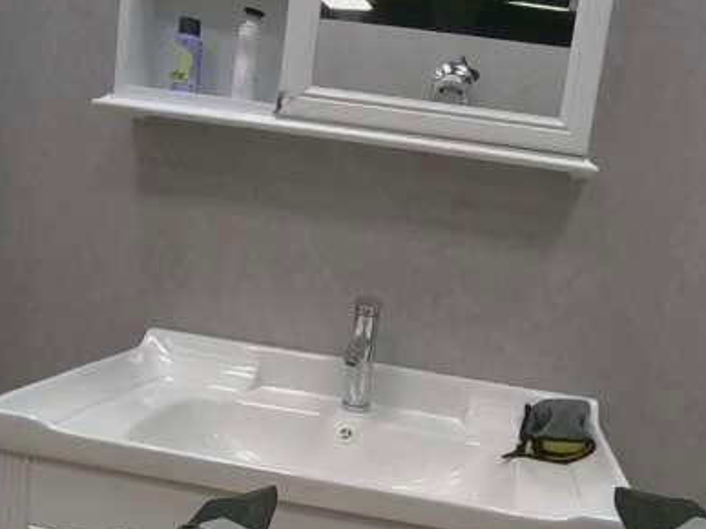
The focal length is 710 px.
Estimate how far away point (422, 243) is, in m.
1.192
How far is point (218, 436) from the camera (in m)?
1.105
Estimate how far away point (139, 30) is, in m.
1.123
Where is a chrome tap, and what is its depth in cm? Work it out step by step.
Position in the image: (367, 312)
Edge pixels: (353, 411), (367, 295)
Apparent size = sqrt((367 - 353)**2 + (411 - 295)**2) = 117 px
Actual size ~ 19.4 cm
Distance from the camera = focal length * actual size / apparent size = 710 * 19.4 / 117 = 117.7 cm
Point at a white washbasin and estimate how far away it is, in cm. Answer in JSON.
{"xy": [225, 414], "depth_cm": 112.5}
